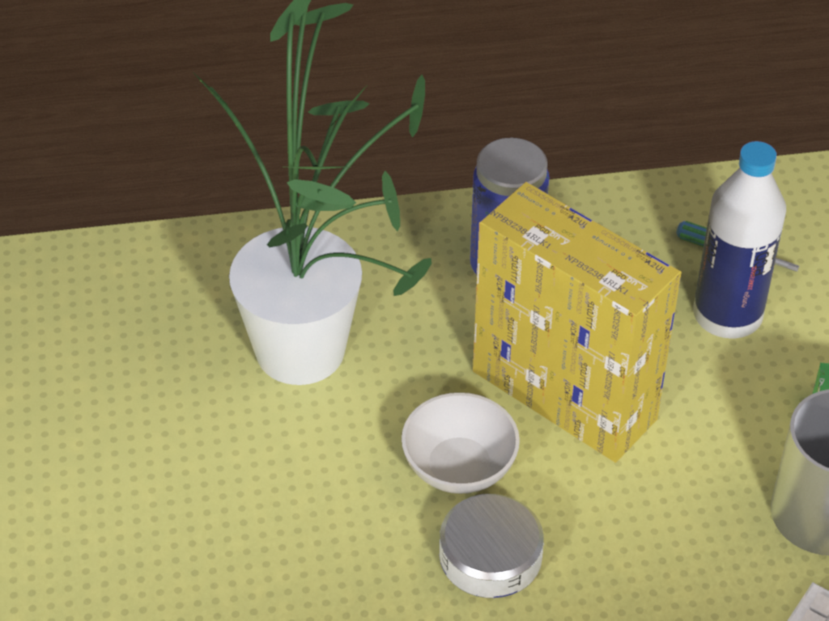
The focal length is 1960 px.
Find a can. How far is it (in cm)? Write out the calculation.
Position in the image: (491, 546)
Opposite edges: (491, 494), (491, 597)
Size in the image = 597 - 494 = 103 px
Actual size ≈ 8.7 cm
Depth = focal length × actual size / size in the image = 1960 × 8.7 / 103 = 165.6 cm
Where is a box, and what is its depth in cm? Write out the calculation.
Position in the image: (572, 319)
Opposite edges: (478, 268), (664, 376)
Size in the image = √((664 - 478)² + (376 - 268)²) = 215 px
Actual size ≈ 18.4 cm
Depth = focal length × actual size / size in the image = 1960 × 18.4 / 215 = 167.7 cm
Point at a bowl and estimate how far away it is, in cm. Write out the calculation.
Position in the image: (460, 442)
Opposite edges: (402, 443), (518, 443)
Size in the image = 518 - 402 = 116 px
Actual size ≈ 9.9 cm
Depth = focal length × actual size / size in the image = 1960 × 9.9 / 116 = 167.3 cm
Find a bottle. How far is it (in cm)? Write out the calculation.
Position in the image: (741, 247)
Opposite edges: (706, 232), (778, 246)
Size in the image = √((778 - 706)² + (246 - 232)²) = 73 px
Actual size ≈ 6.3 cm
Depth = focal length × actual size / size in the image = 1960 × 6.3 / 73 = 169.2 cm
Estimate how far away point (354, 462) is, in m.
1.694
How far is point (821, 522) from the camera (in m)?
1.602
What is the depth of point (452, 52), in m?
3.316
